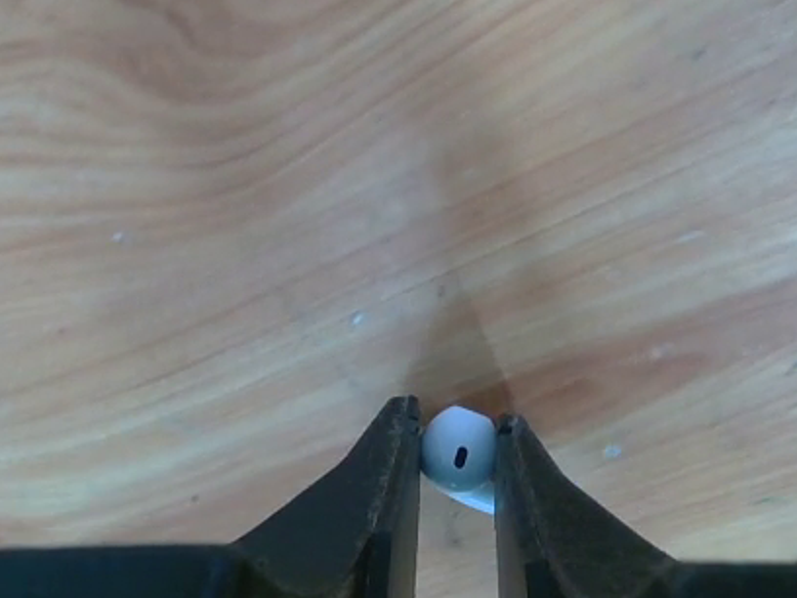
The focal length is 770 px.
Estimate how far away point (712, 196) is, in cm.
13.2
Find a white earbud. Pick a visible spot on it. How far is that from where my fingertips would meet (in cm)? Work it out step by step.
Where the fingertips would meet: pixel (457, 426), depth ≈ 14.9 cm
White earbud: pixel (460, 440), depth ≈ 14.3 cm
Ahead = object depth - fingertip depth = 14.3 - 14.9 = -0.6 cm
Right of the fingertips ≈ 0.0 cm
Down from the fingertips ≈ 0.2 cm
Straight-line distance = √(ahead² + right² + down²) = √((-0.6)² + 0.0² + 0.2²) = 0.6 cm
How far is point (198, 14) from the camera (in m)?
0.132
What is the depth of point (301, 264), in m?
0.145
